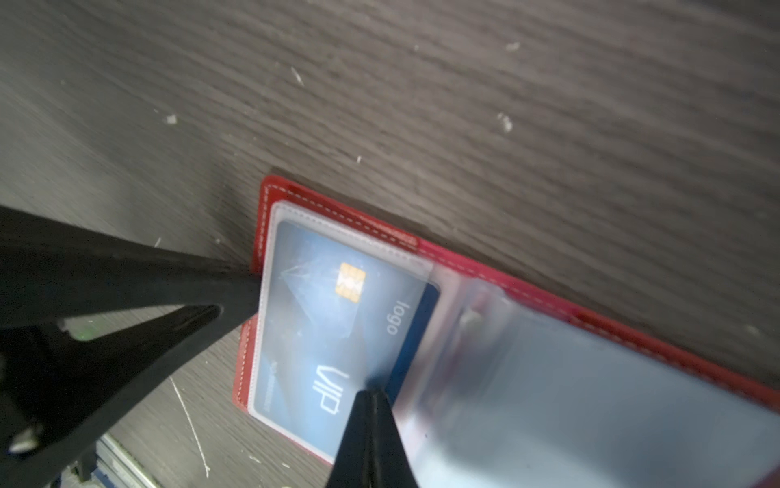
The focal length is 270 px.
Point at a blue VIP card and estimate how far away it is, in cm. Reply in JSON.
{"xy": [347, 309], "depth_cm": 9.2}
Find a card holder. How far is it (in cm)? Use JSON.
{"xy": [542, 397], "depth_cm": 7.7}
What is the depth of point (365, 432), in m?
0.074
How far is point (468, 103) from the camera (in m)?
0.067
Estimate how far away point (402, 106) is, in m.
0.073
